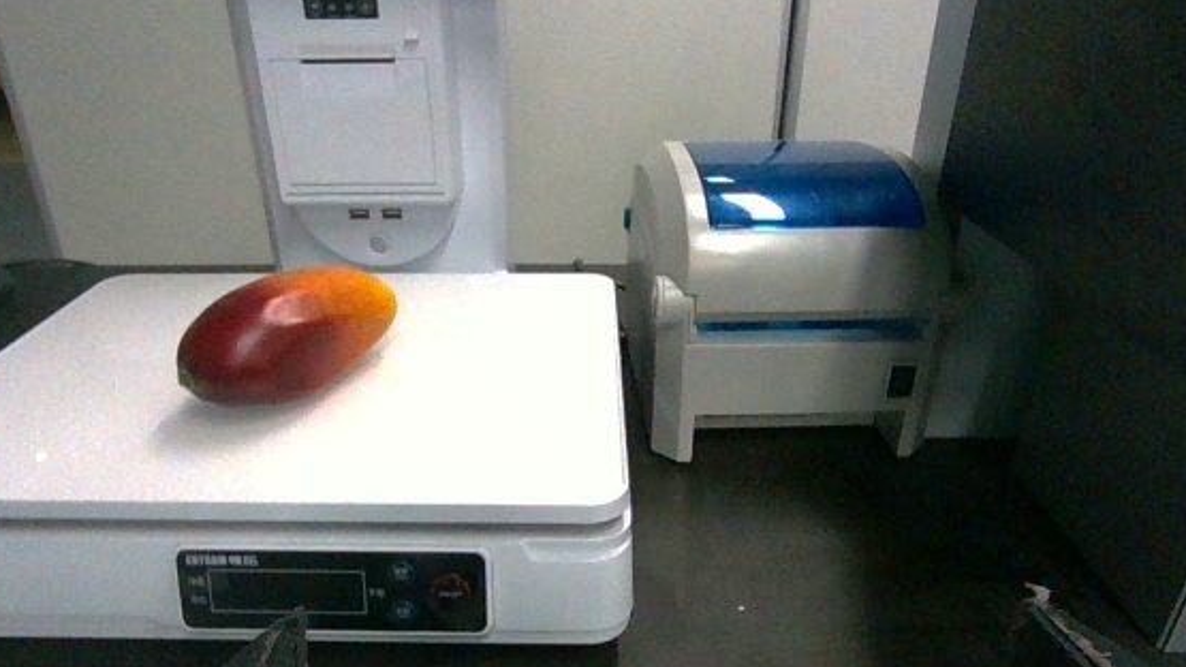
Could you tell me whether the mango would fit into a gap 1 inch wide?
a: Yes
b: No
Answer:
b
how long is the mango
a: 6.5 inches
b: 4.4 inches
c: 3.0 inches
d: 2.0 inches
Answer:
b
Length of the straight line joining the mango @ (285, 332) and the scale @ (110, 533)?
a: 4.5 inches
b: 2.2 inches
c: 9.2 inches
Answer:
a
